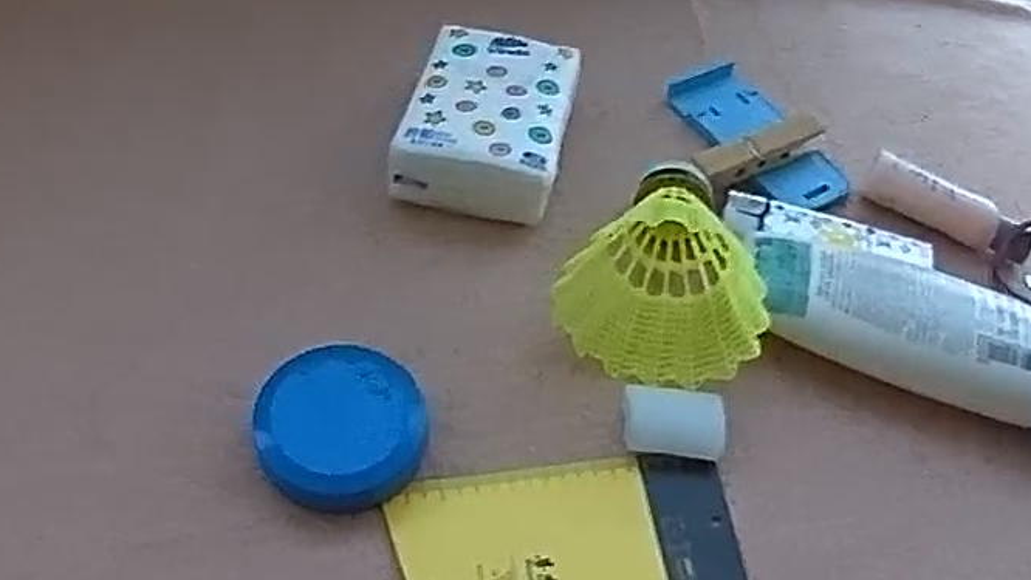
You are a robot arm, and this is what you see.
**Question:** will need to grip the blue round lid near (335,412), how wide is it
Use centimeters. Format: JSON
**Answer:** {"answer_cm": 5.0}

**Question:** At what distance from the camera does the yellow shuttlecock appear (centimeters)? Format: JSON
**Answer:** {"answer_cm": 27.0}

